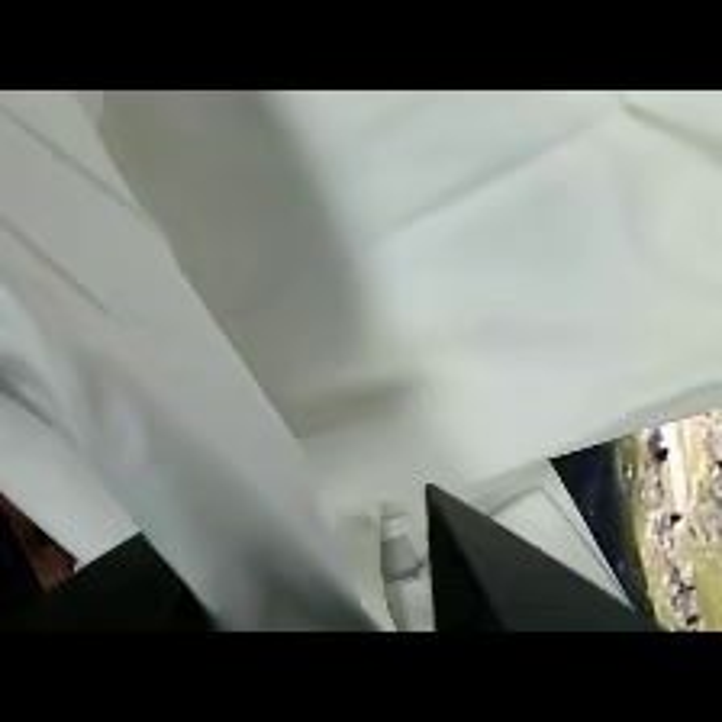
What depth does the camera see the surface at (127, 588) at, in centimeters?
13.9
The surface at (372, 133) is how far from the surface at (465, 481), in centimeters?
12.4
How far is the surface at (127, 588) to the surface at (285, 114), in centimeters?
17.5
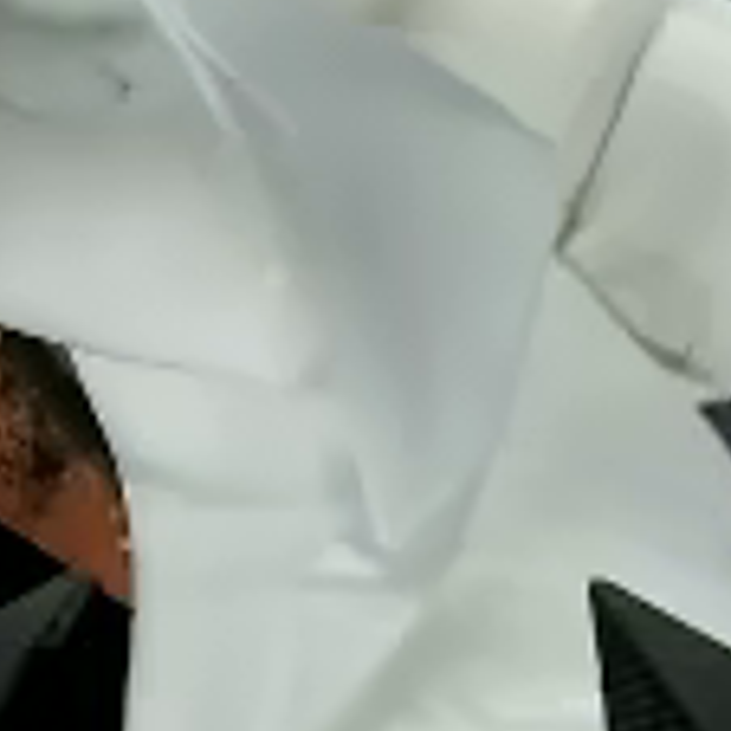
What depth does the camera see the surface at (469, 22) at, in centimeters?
35.2
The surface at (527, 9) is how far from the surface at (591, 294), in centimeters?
6.9
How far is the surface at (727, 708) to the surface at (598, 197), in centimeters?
21.3
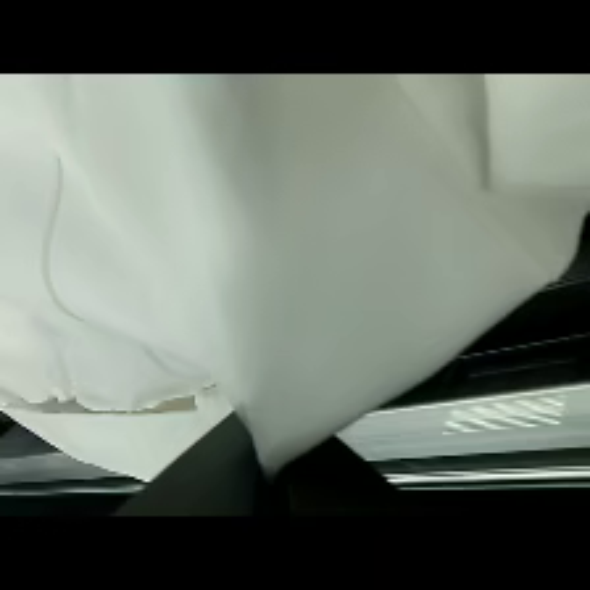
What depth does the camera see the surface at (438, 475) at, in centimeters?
24.1
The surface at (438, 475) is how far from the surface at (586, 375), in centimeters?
7.7
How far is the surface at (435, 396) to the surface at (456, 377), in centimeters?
1.2
